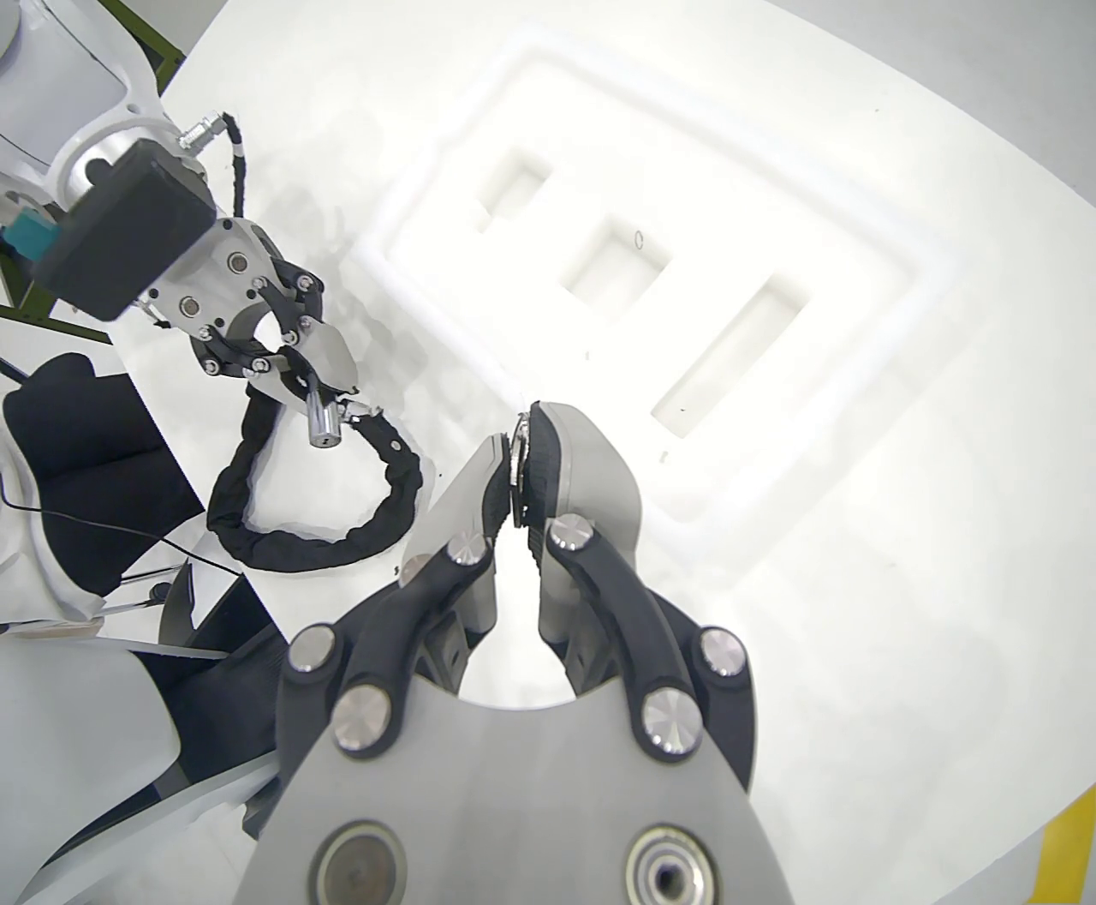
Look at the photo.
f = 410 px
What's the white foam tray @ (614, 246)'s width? 19.1 cm.
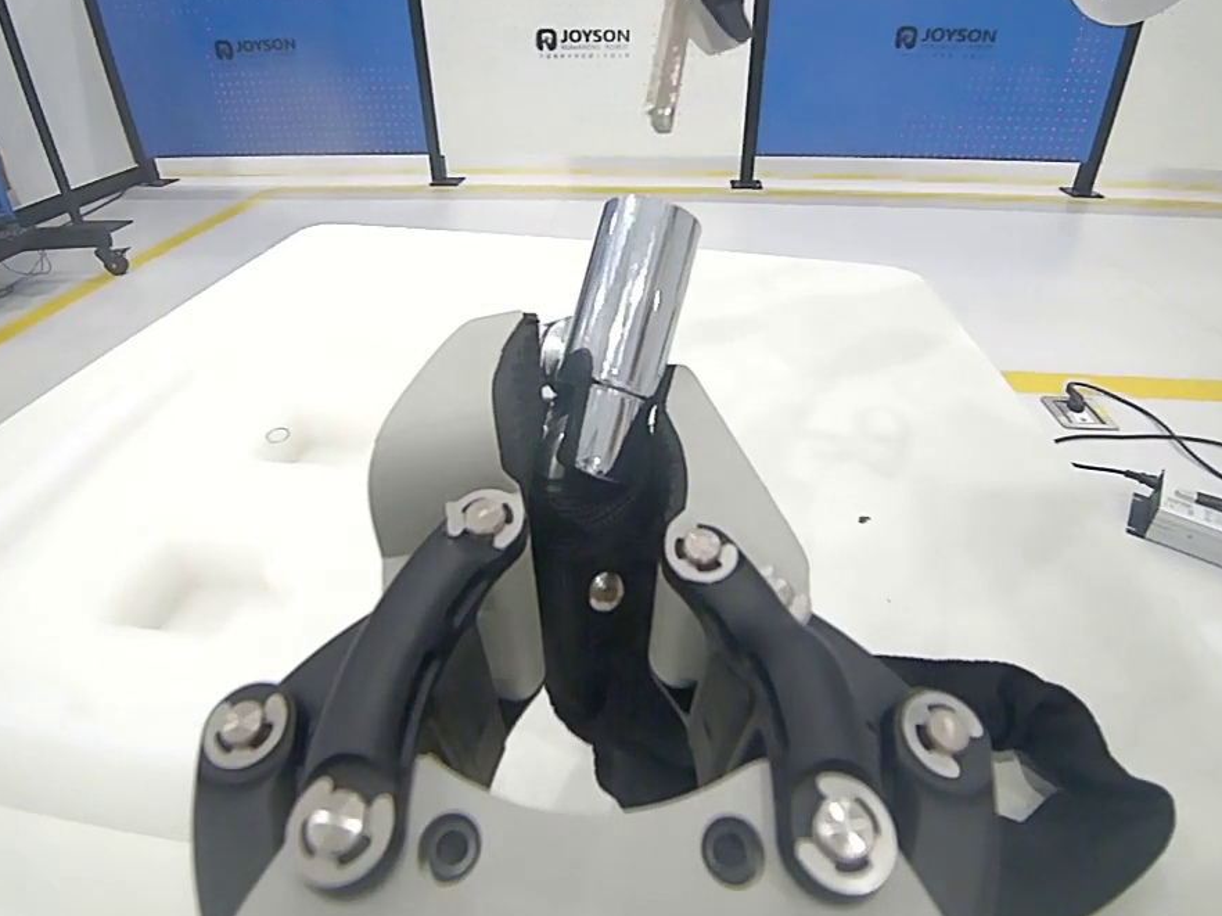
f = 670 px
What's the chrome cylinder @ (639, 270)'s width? 1.8 cm.
